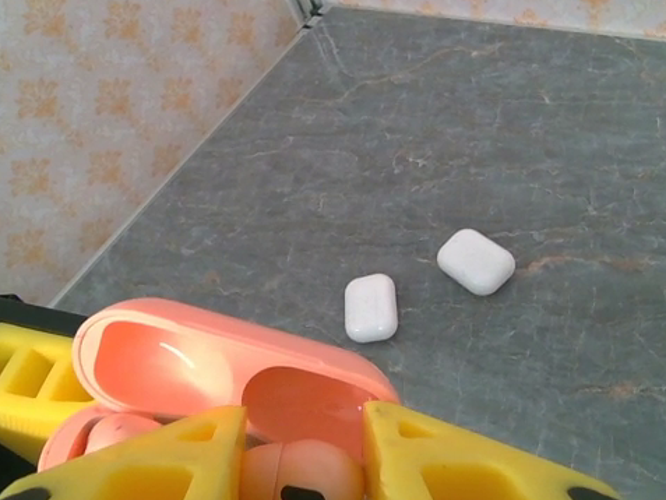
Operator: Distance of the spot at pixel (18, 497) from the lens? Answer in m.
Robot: ~0.061 m
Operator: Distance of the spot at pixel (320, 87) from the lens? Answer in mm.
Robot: ~689 mm
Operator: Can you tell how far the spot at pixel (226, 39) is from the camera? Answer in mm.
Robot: ~773 mm
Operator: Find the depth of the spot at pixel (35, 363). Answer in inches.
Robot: ~4.7 in
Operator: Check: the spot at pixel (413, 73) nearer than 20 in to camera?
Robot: no
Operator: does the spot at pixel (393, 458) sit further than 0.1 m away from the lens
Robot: no
